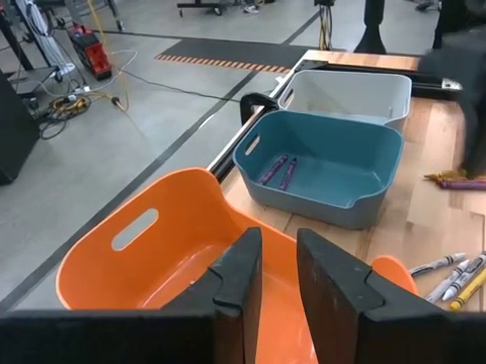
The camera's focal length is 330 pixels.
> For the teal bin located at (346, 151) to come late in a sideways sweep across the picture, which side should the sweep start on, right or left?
left
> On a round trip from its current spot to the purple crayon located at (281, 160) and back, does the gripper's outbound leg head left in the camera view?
no
